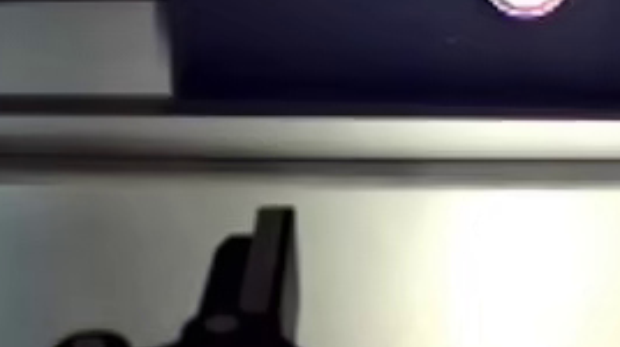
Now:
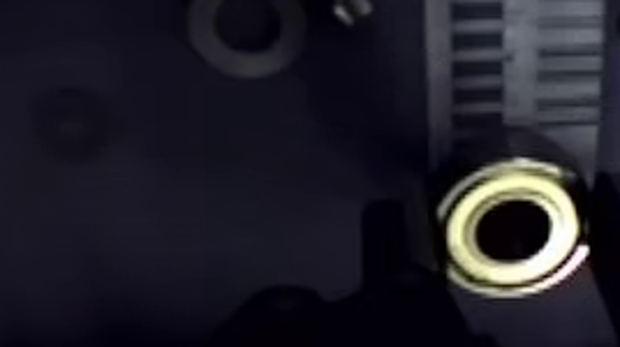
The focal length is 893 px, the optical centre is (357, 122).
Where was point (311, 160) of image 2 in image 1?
out of view
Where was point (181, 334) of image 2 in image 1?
[322, 41]
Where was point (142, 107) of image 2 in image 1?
out of view
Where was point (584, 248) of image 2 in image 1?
out of view
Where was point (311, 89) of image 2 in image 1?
out of view
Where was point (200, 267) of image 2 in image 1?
out of view
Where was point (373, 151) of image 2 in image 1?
out of view
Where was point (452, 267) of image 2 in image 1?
out of view
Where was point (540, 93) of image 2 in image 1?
out of view
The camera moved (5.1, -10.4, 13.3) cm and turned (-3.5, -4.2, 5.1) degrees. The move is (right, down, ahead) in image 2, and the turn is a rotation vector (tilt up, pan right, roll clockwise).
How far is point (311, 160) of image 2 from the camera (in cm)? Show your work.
Same point in image 1: out of view, so can't triangulate
Estimated depth ≈ 18.7 cm
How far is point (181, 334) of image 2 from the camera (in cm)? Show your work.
Same point in image 1: (322, 41)
Lens distortion: too large to triangulate
Estimated depth ≈ 21.0 cm
